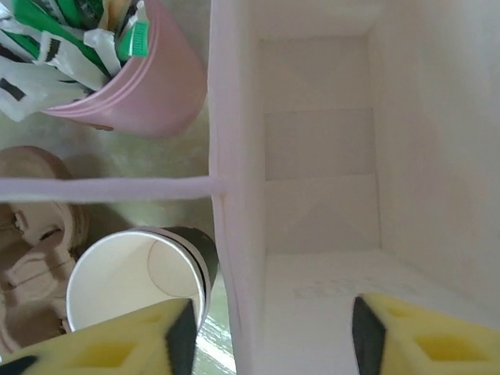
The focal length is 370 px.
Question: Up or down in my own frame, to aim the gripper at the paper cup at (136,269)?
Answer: down

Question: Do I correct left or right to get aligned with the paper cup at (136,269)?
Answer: left

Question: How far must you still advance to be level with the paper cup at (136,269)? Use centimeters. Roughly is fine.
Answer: approx. 18cm

